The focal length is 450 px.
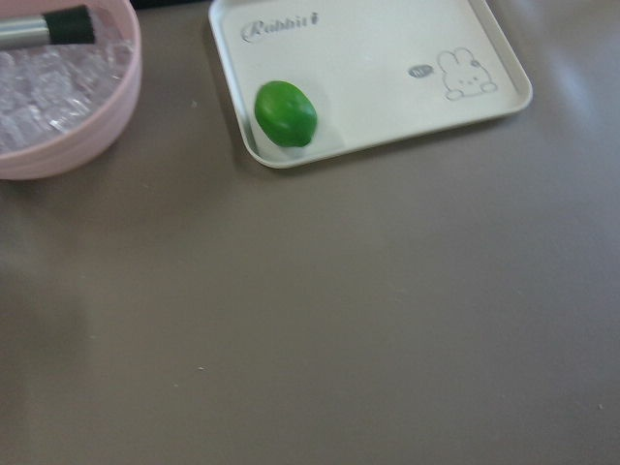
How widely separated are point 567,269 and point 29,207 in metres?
0.483

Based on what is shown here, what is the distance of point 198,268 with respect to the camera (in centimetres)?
38.3

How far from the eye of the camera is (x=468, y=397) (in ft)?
1.203

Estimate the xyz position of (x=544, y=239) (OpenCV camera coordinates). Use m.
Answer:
(0.219, 0.004, 0.422)

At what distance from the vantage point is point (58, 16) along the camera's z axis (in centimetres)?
35.7

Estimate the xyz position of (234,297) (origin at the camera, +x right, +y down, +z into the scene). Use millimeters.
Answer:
(-63, 53, 377)

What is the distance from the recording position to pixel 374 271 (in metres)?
0.396

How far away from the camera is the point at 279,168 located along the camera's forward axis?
0.417 metres

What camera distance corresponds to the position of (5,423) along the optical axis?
0.330 meters

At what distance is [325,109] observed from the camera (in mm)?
444

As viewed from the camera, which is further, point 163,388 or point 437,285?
point 437,285

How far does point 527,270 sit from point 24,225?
444 mm

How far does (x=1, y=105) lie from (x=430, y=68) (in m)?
0.393

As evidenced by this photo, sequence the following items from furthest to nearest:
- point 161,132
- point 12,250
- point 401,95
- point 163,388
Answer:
point 401,95, point 161,132, point 12,250, point 163,388

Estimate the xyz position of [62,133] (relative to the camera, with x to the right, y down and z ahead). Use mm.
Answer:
(-185, -76, 336)

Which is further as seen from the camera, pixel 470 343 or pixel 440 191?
pixel 440 191

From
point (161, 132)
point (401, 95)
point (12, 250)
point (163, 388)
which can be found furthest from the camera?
point (401, 95)

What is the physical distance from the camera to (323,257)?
39.7cm

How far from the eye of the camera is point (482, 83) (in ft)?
1.542

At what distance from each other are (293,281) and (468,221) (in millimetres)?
174

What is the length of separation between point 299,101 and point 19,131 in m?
0.220

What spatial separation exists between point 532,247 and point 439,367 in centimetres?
14.7

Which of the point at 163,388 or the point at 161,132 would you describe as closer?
the point at 163,388
